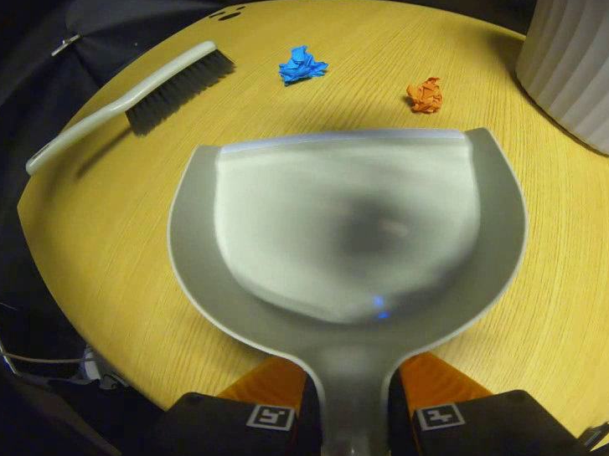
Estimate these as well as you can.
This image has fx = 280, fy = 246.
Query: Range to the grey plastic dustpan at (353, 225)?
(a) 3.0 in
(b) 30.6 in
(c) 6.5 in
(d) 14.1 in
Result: c
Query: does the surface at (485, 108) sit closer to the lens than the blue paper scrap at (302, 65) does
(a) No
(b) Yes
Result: b
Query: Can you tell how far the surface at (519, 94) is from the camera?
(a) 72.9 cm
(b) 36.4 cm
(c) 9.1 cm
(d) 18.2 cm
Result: d
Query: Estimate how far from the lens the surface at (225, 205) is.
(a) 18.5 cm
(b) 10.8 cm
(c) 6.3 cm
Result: a
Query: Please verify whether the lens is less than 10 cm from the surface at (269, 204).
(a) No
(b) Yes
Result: a
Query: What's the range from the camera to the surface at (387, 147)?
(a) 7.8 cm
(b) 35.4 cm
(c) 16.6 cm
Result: c
